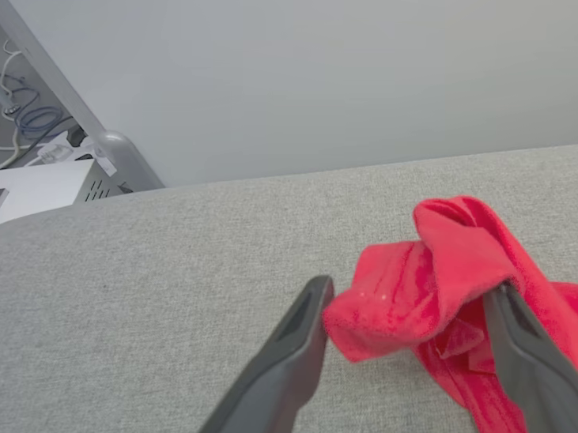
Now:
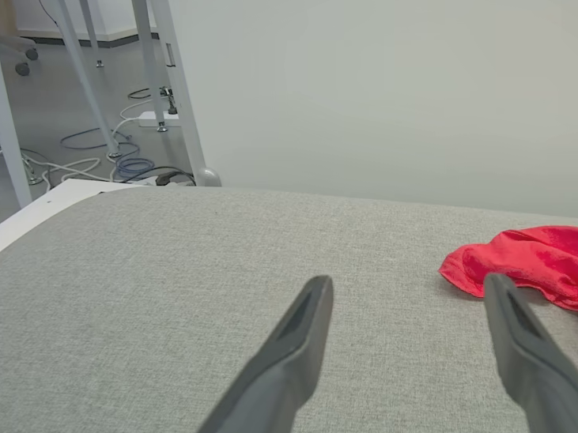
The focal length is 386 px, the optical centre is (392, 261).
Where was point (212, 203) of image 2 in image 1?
[101, 261]
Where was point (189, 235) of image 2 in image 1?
[70, 359]
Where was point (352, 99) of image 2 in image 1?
out of view
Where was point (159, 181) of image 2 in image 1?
[70, 141]
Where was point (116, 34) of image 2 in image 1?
out of view
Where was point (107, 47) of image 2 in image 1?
out of view
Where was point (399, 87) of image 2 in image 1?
out of view
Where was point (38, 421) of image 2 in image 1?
out of view
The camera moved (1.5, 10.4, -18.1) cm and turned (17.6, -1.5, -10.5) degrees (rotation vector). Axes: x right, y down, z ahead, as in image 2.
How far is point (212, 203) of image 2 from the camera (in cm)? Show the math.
Match in image 1: (101, 261)
Lens distortion: small
Without the rotation = (101, 261) rotated by (-17.6, 1.5, 10.5) degrees = (103, 327)
Shift in y = 327 − 203 = 124 px
Pixels from centre = 327 − 261 = 66 px
Depth = (focal length × move down − pixels from centre × move ahead) ÷ shift = (386 × 10.4 − 66 × (-18.1)) ÷ 124 = (4014.4 − (-1194.6)) ÷ 124 = 5209 ÷ 124 = 42.0 cm
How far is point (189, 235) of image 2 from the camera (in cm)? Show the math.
Match in image 1: (70, 359)
Lens distortion: too large to triangulate
Depth by eye ≈ 36.3 cm
